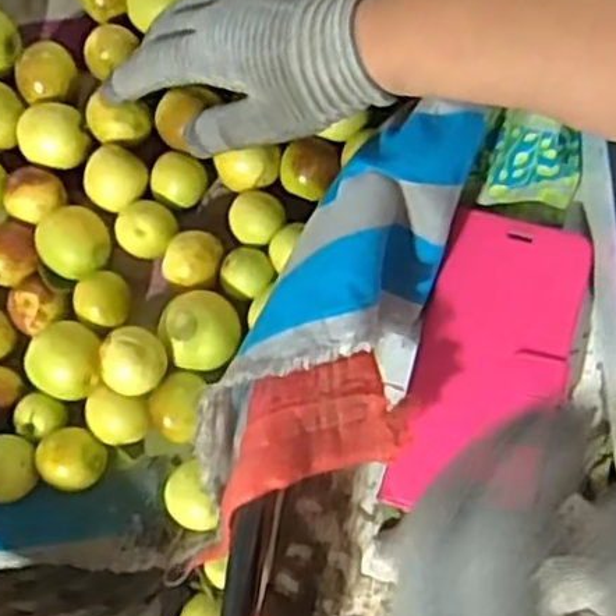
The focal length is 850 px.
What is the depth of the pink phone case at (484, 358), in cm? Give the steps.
Opposite edges: (486, 211), (407, 509)
Physical span ≈ 16.8 cm
Span in the image = √((486 − 407)² + (509 − 211)²) = 308 px
Depth = focal length × physical span ÷ span in the image = 850 × 16.8 ÷ 308 = 46.4 cm
